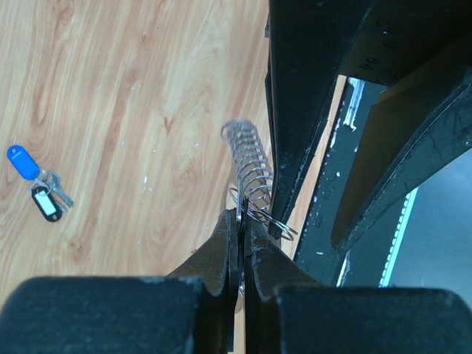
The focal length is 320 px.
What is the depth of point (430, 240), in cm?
42.5
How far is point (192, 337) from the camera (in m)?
0.03
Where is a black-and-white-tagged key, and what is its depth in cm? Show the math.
Pixel: (48, 206)
Endpoints: (36, 187), (57, 219)
Size in the image = sqrt((57 - 36)^2 + (219 - 187)^2) = 38 px
Physical size ≈ 4.8 cm
Depth = focal length * physical size / size in the image = 320 * 4.8 / 38 = 40.4 cm
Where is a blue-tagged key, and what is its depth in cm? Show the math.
Pixel: (20, 158)
Endpoints: (10, 146), (35, 178)
Size in the image = sqrt((35 - 10)^2 + (178 - 146)^2) = 41 px
Physical size ≈ 5.0 cm
Depth = focal length * physical size / size in the image = 320 * 5.0 / 41 = 39.0 cm
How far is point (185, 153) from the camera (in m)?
0.41
